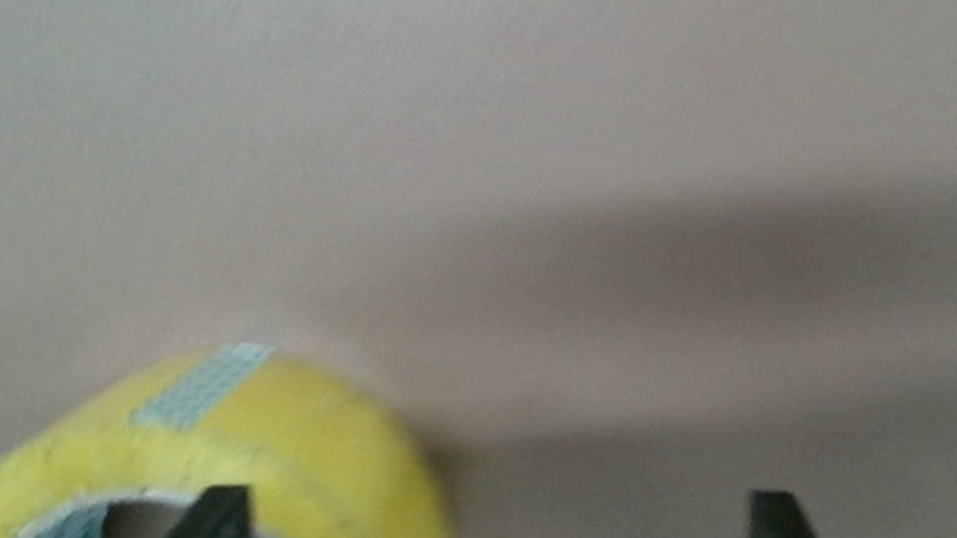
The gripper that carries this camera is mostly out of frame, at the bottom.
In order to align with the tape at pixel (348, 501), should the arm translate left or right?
left

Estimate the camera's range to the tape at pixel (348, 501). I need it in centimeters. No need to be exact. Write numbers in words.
nineteen centimetres

